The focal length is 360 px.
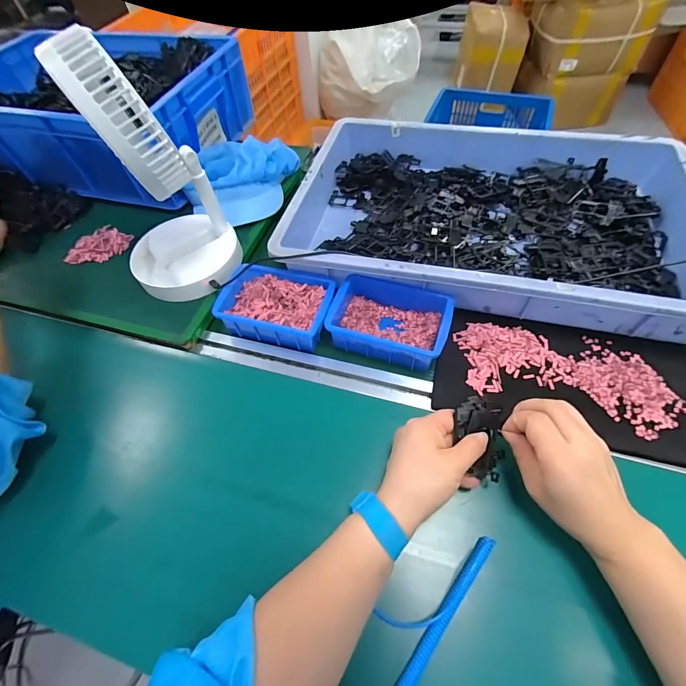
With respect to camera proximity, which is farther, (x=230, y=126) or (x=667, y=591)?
(x=230, y=126)

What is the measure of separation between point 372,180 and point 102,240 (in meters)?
0.460

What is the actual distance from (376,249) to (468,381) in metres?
0.240

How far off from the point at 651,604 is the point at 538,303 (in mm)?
302

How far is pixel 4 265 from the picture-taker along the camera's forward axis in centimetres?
52.6

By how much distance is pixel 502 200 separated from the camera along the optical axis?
584 mm

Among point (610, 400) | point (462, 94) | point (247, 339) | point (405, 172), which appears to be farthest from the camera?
point (462, 94)

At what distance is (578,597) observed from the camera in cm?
31.6

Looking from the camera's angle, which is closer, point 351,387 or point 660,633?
point 660,633

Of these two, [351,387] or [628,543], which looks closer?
[628,543]

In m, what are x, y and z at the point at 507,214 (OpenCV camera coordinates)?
(0.262, -0.204, 0.565)

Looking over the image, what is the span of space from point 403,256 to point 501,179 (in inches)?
9.61

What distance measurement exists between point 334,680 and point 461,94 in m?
1.856

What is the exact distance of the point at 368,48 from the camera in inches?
44.07

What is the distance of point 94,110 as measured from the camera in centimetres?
30.6

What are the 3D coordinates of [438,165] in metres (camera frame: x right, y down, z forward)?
(0.171, -0.319, 0.640)

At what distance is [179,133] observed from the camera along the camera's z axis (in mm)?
561

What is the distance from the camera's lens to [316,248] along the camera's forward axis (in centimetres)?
57.0

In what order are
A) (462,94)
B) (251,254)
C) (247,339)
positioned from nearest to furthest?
(247,339) < (251,254) < (462,94)

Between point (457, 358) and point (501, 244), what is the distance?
203 millimetres

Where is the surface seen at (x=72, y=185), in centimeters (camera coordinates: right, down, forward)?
(-46.9, -27.4, 61.7)

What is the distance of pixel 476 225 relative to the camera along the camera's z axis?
0.556 m

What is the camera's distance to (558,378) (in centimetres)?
42.4
